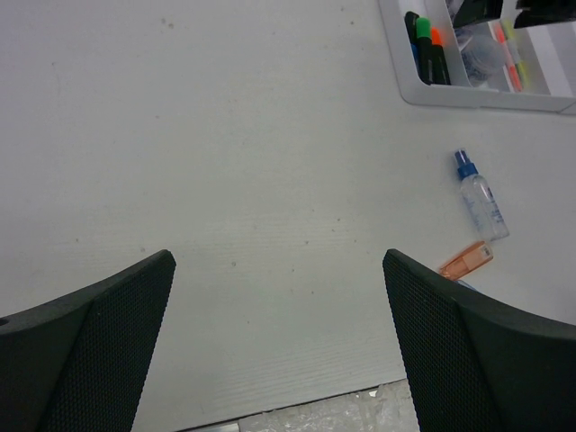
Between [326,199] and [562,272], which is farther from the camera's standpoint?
[562,272]

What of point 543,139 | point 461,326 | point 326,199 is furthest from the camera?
point 543,139

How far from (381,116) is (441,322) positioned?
0.424m

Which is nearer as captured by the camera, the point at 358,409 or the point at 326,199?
the point at 358,409

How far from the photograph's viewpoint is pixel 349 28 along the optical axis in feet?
1.685

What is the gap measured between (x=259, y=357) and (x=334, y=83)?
35.8 cm

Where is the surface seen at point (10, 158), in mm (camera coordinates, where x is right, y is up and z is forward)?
(-281, 59, 343)

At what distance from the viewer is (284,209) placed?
40.4cm

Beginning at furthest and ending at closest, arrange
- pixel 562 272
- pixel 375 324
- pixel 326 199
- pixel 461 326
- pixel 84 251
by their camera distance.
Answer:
pixel 562 272, pixel 326 199, pixel 375 324, pixel 84 251, pixel 461 326

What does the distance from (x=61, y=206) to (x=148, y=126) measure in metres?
0.122

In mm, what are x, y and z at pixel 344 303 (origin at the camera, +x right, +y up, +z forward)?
(56, -95, 389)

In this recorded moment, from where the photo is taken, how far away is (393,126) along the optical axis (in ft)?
1.579

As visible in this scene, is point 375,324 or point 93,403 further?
point 375,324

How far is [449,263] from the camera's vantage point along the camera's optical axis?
0.439 m

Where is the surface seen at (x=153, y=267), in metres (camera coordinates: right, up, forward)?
(-0.052, -0.018, 0.129)

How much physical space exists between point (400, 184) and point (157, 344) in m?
0.337

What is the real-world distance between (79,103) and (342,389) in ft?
1.361

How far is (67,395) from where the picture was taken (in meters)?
0.083

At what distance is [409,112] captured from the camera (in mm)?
496

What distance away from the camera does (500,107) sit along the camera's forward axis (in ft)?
1.779

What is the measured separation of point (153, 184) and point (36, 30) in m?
0.224

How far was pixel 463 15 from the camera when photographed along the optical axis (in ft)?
1.319

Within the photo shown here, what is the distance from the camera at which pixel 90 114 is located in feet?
1.237
